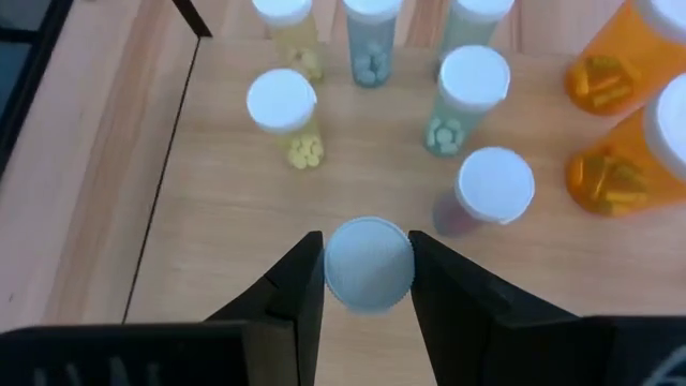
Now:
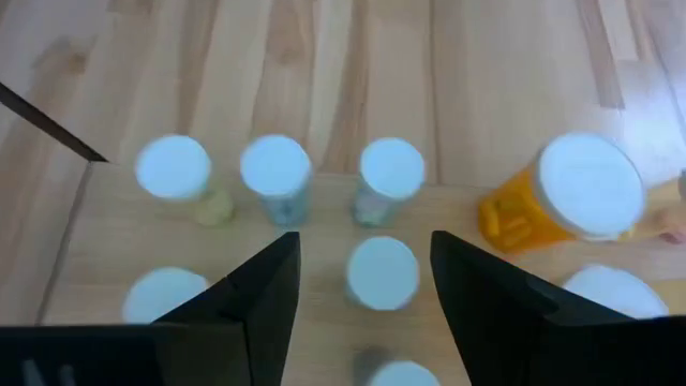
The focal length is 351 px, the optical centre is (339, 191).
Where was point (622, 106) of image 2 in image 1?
out of view
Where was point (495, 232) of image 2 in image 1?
[583, 92]
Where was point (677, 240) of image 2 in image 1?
out of view
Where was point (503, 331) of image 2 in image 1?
on the gripper
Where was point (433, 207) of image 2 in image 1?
[516, 74]
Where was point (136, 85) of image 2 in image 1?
out of view
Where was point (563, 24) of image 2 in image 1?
out of view
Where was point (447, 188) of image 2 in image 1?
[532, 56]
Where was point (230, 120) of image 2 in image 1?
[314, 17]
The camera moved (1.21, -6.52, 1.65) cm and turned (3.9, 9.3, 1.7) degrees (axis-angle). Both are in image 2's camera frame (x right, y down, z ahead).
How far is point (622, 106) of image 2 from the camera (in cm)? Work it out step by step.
Match in image 1: out of view, so can't triangulate
Estimated depth ≈ 29.1 cm
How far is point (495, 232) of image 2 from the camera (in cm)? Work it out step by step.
Match in image 1: (583, 92)
Lens distortion: small
Corrected for the turn = (583, 92) rotated by (-3.9, -9.3, -1.7) degrees = (501, 119)
Disparity in y = 119 - 232 = -113 px
Pixels from centre = 119 - 191 = -72 px
Depth = (focal length * move down - pixels from centre * move ahead) / disparity = (351 * (-6.52) - (-72) * 1.65) / (-113) = (-2288.52 - (-118.8)) / (-113) = -2169.72 / (-113) = 19.2 cm
